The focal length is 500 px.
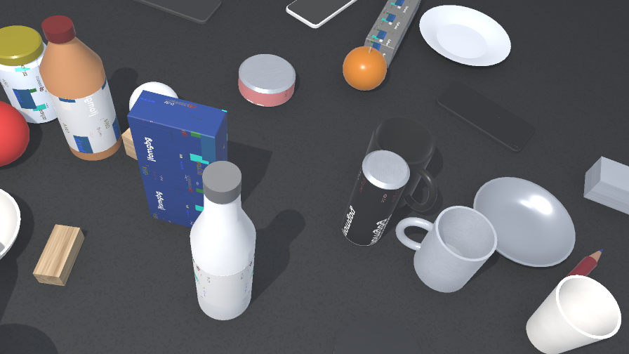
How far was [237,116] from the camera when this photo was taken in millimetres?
736

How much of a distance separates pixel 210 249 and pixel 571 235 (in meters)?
0.479

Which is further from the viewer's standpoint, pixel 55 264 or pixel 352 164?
pixel 352 164

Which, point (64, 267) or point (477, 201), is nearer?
point (64, 267)

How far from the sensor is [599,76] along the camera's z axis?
909mm

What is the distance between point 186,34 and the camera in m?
0.827

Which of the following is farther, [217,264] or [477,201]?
[477,201]

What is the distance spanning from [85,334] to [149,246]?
11.6 centimetres

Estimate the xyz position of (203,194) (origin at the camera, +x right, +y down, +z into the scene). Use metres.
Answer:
(-0.122, 0.019, 0.553)

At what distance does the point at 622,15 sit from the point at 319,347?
95.1 centimetres

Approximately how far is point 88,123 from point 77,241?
0.140 metres

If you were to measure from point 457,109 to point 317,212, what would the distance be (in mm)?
303

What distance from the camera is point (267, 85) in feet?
2.404

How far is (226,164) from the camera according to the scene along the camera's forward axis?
0.398 metres

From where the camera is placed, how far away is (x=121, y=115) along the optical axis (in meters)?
0.709

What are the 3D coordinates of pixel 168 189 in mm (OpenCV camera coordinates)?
(-163, 14, 560)

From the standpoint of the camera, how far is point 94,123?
0.608 m

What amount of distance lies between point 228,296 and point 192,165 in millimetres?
137

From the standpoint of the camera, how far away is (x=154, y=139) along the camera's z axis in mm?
493

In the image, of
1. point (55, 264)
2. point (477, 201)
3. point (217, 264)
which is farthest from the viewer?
point (477, 201)

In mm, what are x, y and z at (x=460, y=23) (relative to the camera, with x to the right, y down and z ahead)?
(272, -285, 938)

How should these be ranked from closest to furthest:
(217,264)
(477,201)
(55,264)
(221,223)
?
(221,223) → (217,264) → (55,264) → (477,201)

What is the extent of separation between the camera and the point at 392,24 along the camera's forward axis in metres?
0.847
